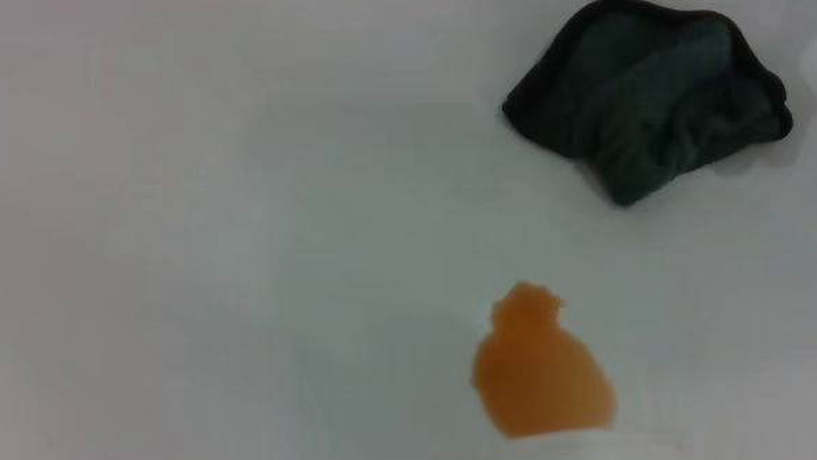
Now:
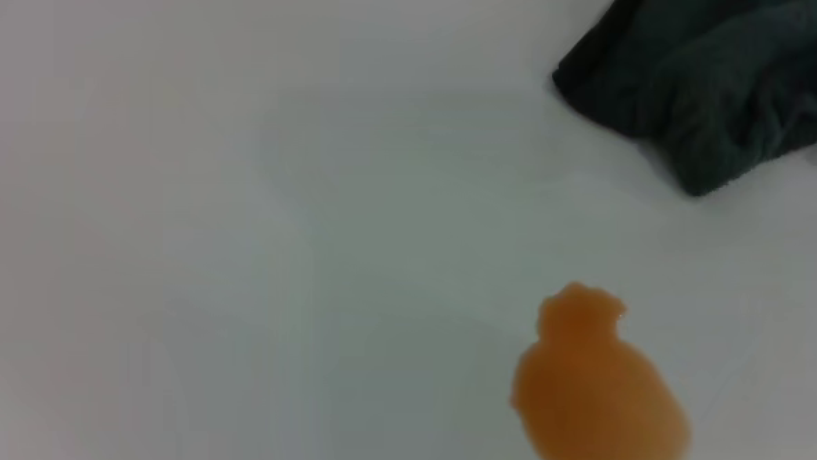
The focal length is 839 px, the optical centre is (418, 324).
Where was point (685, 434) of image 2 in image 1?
[613, 403]
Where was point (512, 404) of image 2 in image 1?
[472, 384]
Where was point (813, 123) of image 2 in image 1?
[722, 141]
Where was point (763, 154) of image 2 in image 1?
[678, 169]
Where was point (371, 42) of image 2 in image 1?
[348, 81]
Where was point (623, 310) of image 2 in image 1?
[562, 304]
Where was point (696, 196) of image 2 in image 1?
[623, 206]
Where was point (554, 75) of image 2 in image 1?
[503, 106]
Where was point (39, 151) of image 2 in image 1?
[73, 185]
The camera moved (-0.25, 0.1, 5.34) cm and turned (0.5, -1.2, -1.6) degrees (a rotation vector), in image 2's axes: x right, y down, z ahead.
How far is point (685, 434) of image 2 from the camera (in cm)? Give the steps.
In image 1: (613, 403)
Lens distortion: small
Corrected for the turn = (613, 403) rotated by (-0.5, 1.2, 1.6) degrees = (629, 417)
Shift in x = 629 − 685 = -56 px
Pixels from centre = 629 − 418 = 211 px
Depth = (focal length × move right − pixels from centre × move ahead) ÷ shift = (839 × (-0.25) − 211 × 5.34) ÷ (-56) = (-209.75 − 1126.74) ÷ (-56) = -1336.49 ÷ (-56) = 23.9 cm
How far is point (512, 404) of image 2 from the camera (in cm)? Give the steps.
In image 1: (472, 384)
Lens distortion: small
Corrected for the turn = (472, 384) rotated by (-0.5, 1.2, 1.6) degrees = (488, 393)
Shift in x = 488 − 512 = -24 px
Pixels from centre = 488 − 418 = 70 px
Depth = (focal length × move right − pixels from centre × move ahead) ÷ shift = (839 × (-0.25) − 70 × 5.34) ÷ (-24) = (-209.75 − 373.8) ÷ (-24) = -583.55 ÷ (-24) = 24.3 cm
